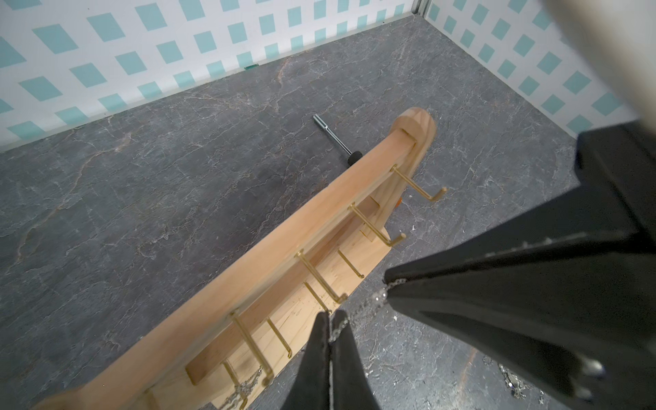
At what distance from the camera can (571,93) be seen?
45.1cm

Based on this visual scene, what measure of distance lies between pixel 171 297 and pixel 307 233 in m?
0.240

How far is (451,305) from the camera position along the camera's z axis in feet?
0.271

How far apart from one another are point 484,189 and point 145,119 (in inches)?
21.75

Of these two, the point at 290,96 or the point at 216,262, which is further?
the point at 290,96

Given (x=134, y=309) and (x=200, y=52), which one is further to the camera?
(x=200, y=52)

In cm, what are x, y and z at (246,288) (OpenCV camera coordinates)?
(-3.9, 3.9, 10.6)

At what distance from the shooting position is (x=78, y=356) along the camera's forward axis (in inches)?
9.17

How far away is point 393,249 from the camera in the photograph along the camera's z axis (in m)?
0.306

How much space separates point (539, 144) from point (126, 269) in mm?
657

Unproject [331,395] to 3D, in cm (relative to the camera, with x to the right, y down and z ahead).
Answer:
(0.0, 5.5, 6.8)

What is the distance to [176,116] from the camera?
0.378m

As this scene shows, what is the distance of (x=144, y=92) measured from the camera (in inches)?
16.11

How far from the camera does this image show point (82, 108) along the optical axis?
375 millimetres

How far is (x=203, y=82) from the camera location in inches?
17.91

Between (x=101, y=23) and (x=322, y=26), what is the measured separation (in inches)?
15.19

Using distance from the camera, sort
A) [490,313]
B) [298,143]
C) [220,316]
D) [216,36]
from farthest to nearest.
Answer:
[216,36], [298,143], [220,316], [490,313]
